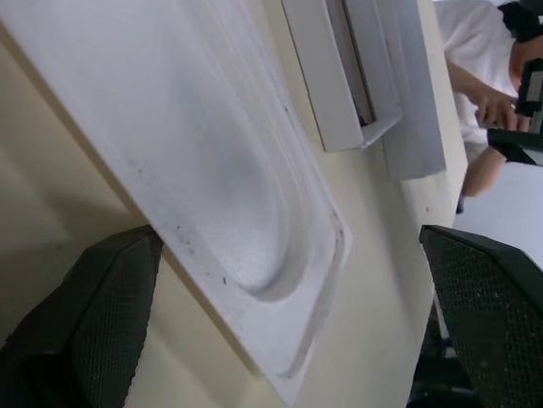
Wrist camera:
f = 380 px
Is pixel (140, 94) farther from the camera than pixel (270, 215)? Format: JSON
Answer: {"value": false}
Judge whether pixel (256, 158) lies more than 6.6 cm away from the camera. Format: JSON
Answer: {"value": true}
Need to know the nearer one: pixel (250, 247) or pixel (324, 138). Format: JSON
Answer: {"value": "pixel (250, 247)"}
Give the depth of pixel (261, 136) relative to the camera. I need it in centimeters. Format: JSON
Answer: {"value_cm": 15.0}
